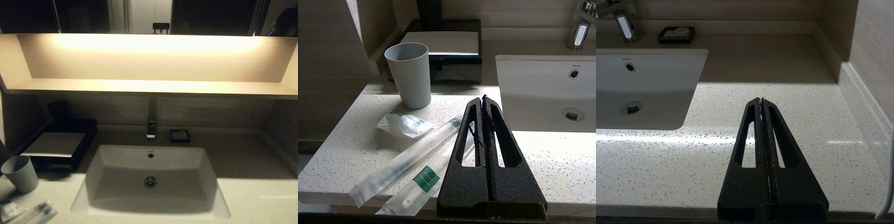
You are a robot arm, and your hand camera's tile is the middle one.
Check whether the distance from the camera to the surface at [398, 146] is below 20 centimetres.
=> No
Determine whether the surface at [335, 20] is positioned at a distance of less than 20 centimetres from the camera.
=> No
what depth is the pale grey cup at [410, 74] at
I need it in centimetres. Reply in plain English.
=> It's 35.9 centimetres away.
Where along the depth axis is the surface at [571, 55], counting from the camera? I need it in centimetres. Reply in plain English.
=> Estimated at 55.4 centimetres.
